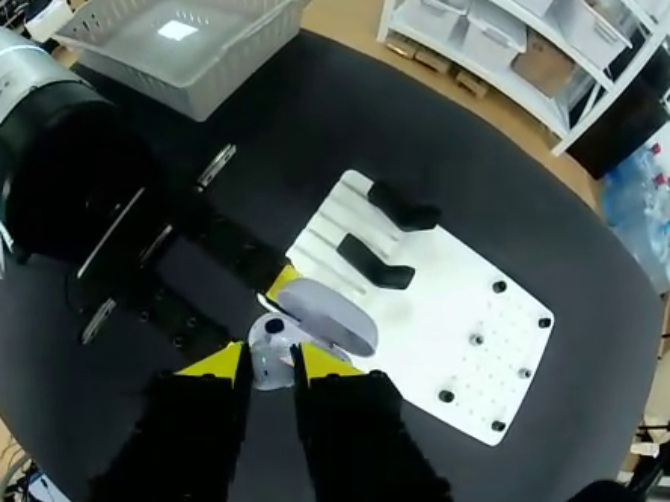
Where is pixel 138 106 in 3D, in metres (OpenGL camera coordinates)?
(-0.239, 0.180, -0.311)

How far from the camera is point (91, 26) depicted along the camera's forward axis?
11.96 inches

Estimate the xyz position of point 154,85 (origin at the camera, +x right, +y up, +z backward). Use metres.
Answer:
(-0.193, 0.184, -0.276)

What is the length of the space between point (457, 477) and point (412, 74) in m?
1.60

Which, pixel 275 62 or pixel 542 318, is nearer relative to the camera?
pixel 542 318

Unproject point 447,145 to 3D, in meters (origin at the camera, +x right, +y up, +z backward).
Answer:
(0.137, 0.121, -0.348)

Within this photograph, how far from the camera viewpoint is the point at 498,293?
0.970ft

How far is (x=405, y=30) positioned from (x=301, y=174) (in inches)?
57.85

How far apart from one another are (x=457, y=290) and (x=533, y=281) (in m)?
0.11

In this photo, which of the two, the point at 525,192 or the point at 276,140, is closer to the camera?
the point at 276,140

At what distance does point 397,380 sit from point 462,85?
162.6 centimetres

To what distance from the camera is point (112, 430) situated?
0.21 metres

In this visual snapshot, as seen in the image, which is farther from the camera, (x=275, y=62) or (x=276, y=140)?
(x=275, y=62)

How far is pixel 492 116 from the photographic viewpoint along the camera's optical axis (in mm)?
1380

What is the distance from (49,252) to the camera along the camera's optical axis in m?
0.09

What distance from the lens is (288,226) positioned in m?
0.29

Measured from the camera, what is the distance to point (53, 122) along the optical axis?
0.202 feet

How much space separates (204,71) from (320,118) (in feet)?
0.45

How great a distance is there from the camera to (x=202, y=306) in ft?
0.87

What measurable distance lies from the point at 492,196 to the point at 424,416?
0.25 m

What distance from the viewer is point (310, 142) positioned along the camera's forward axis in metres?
0.32

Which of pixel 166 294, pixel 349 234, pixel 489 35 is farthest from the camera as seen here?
pixel 489 35

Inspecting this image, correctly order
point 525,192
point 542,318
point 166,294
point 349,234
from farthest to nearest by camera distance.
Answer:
1. point 525,192
2. point 542,318
3. point 349,234
4. point 166,294
